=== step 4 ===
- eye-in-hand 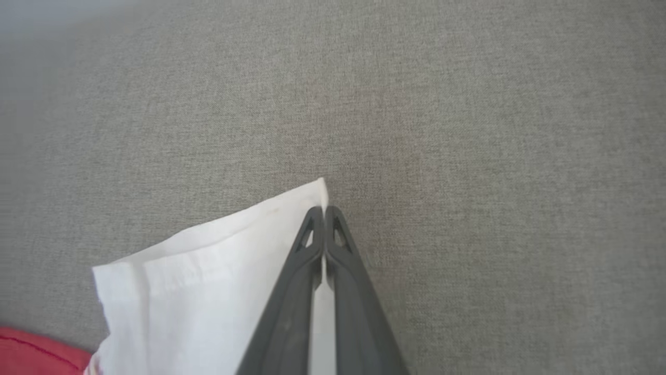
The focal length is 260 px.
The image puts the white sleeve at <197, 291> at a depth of 12 cm.
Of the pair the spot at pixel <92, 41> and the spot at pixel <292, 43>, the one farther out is the spot at pixel <92, 41>.
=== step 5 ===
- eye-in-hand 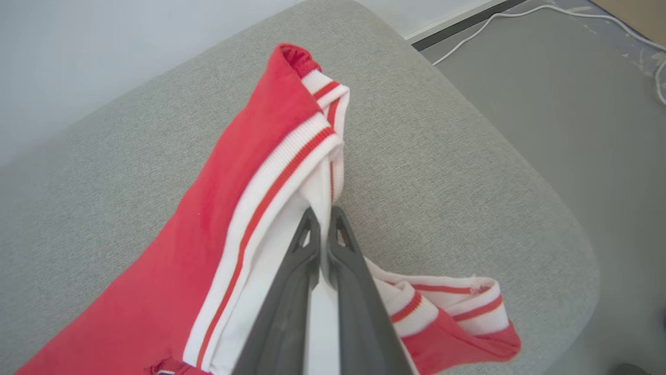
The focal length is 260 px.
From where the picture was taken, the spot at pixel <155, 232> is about 22 cm away.
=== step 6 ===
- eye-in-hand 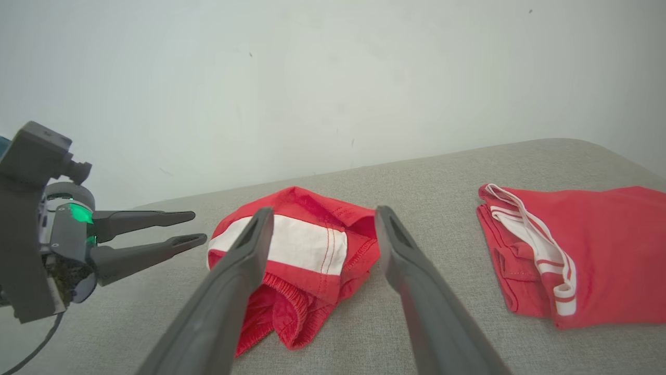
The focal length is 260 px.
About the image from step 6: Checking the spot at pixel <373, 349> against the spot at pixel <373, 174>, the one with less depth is the spot at pixel <373, 349>.
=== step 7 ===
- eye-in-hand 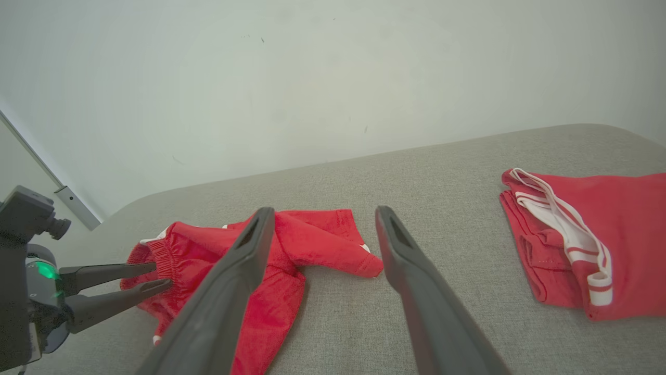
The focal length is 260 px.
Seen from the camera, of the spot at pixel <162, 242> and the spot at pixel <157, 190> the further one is the spot at pixel <157, 190>.
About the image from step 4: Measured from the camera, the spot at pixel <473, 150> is 11 cm away.
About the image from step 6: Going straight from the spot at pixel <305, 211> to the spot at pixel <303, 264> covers 5 cm.
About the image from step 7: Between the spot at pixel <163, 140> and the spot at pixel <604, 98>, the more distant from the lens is the spot at pixel <163, 140>.
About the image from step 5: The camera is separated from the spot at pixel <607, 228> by 46 cm.
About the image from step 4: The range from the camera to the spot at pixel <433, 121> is 12 cm.
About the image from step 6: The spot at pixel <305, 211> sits 23 cm from the camera.
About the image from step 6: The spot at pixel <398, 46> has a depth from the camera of 50 cm.
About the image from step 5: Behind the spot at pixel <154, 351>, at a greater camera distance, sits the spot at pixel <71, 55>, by 19 cm.
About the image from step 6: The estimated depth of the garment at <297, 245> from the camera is 21 cm.
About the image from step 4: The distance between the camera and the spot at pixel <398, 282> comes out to 11 cm.
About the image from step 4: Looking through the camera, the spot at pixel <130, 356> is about 12 cm away.
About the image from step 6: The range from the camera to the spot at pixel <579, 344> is 17 cm.
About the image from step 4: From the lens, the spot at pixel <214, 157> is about 14 cm away.
